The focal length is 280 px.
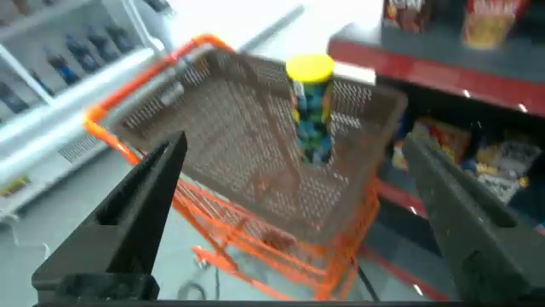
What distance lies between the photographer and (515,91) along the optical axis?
1.458 ft

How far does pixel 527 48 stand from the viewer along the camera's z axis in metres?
0.492

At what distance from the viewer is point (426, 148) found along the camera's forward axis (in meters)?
0.112

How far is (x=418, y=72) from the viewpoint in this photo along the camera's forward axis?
1.717 ft

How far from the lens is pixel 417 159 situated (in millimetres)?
115
